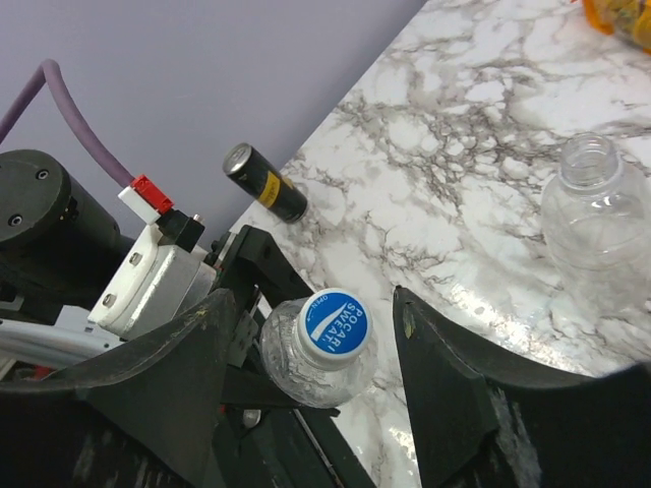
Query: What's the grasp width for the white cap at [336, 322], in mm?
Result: 30mm
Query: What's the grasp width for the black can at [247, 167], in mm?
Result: 51mm
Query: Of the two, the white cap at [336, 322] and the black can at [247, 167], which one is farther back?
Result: the black can
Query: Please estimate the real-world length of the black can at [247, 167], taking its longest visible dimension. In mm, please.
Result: 152mm
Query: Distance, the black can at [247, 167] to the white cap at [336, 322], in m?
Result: 0.439m
